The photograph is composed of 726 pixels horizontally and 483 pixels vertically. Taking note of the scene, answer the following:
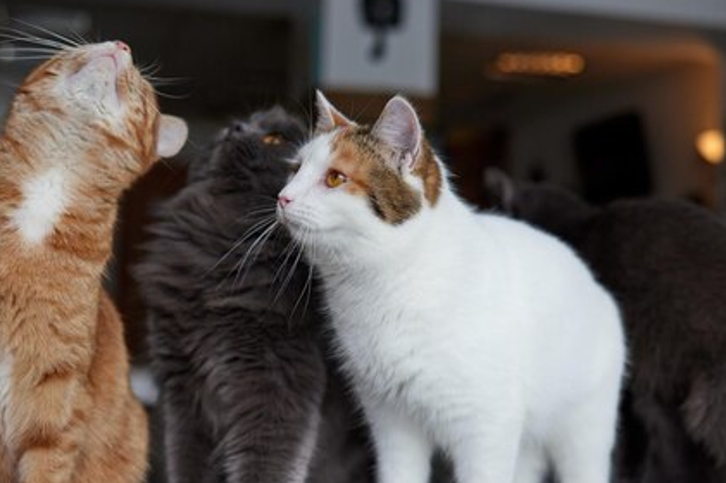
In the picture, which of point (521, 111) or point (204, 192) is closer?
point (204, 192)

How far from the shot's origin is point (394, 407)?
1126mm

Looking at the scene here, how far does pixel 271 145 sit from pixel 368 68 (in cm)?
362

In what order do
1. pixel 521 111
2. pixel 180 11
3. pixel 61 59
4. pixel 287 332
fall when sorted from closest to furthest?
pixel 61 59, pixel 287 332, pixel 180 11, pixel 521 111

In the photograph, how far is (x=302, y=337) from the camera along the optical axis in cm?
119

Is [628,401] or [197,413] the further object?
[628,401]

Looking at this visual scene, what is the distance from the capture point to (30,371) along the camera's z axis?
37.7 inches

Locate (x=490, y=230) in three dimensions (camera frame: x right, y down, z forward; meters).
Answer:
(0.15, -0.01, 1.17)

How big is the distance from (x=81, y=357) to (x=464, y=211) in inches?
18.0

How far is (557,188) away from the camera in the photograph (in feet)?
5.39

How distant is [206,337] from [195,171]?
24 centimetres

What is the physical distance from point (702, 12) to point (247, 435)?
4.91 meters

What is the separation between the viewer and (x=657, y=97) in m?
7.14

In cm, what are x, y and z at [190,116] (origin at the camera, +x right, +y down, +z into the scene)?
(-148, -107, 844)

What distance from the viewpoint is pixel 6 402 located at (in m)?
0.96

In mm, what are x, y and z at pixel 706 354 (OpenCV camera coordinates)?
(452, 149, 1308)

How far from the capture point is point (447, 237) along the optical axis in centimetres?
109

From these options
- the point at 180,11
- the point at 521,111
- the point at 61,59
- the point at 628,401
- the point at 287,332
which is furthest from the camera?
the point at 521,111

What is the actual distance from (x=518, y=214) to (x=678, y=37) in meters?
4.70

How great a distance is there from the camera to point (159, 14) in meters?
6.30

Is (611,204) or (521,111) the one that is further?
(521,111)

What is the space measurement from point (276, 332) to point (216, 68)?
21.5 ft

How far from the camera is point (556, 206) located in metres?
1.61
